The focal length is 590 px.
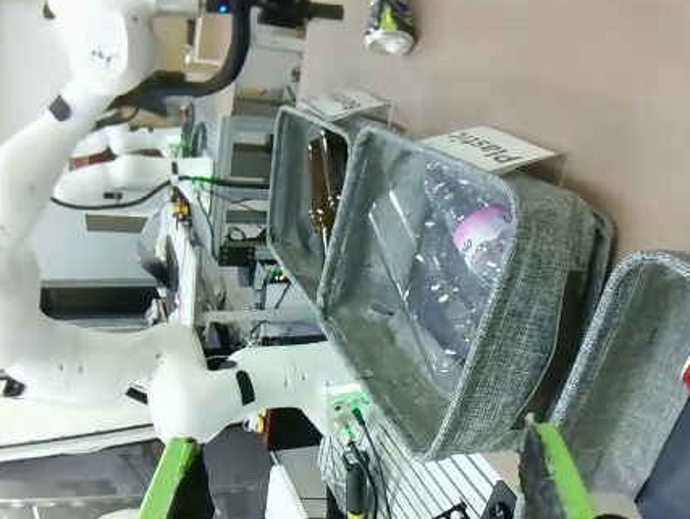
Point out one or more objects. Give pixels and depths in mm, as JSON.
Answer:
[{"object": "Plastic basket", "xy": [542, 236], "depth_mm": 370}, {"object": "Can basket", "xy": [639, 325], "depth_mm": 329}]

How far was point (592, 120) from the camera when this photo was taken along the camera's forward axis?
1.365ft

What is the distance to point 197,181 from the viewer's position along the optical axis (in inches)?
87.72

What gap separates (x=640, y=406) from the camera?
352 mm

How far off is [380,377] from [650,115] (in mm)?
332

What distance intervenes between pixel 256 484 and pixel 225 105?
9.309ft

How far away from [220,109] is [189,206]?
0.475 meters

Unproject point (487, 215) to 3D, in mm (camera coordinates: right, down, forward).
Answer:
(113, -35, 458)

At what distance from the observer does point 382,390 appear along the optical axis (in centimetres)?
52.4

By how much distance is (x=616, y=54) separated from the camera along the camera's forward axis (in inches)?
15.30

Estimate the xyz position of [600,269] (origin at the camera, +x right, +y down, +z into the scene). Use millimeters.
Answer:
(185, 6, 400)

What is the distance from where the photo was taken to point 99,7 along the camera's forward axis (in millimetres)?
555

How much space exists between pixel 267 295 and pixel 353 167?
2.148 m

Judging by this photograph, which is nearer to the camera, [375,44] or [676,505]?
[676,505]

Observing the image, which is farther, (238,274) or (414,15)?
(238,274)

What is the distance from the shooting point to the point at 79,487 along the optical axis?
11.376 ft

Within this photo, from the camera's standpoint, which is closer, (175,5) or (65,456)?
(175,5)

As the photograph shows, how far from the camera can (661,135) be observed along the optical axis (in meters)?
0.356
